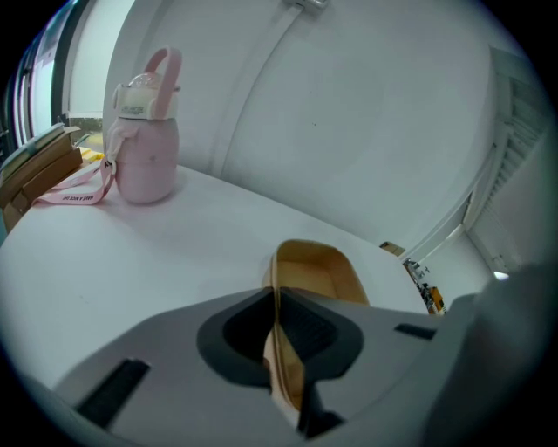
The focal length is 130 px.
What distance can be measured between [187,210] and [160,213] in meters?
0.040

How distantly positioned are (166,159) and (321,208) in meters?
0.453

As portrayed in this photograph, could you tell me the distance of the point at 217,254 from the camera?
161 mm

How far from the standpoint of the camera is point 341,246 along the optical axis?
341 millimetres

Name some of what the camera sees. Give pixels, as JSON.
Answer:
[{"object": "pink water bottle", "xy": [144, 161]}]

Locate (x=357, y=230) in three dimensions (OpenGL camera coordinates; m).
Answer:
(0.399, -0.040, -0.597)

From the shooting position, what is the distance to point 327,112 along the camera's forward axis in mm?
253

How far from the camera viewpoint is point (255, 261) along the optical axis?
0.183m

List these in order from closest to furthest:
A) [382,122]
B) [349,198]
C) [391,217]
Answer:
[382,122]
[349,198]
[391,217]

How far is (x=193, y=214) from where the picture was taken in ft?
0.606

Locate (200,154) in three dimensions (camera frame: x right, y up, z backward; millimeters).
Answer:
(-197, 171, -285)

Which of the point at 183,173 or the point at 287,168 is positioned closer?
the point at 183,173

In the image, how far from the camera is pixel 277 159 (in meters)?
0.328

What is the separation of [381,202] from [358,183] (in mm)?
206

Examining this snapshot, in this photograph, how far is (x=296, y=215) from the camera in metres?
0.337

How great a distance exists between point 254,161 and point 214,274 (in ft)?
0.945

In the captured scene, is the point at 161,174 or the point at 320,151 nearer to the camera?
the point at 161,174

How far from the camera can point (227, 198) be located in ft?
0.832
